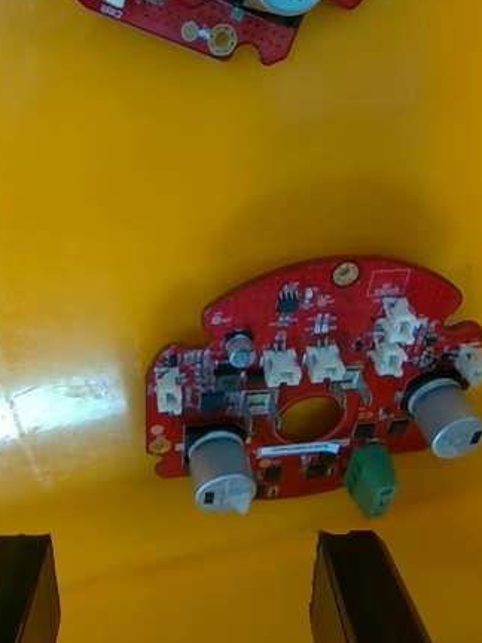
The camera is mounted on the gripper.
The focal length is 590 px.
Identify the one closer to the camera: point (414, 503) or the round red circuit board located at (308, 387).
the round red circuit board located at (308, 387)
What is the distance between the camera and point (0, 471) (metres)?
0.160m
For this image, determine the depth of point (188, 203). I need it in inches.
5.3in
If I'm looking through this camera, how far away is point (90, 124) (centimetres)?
11.9cm
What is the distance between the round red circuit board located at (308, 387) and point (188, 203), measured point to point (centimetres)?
6.0cm
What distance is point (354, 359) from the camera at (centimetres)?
15.7cm
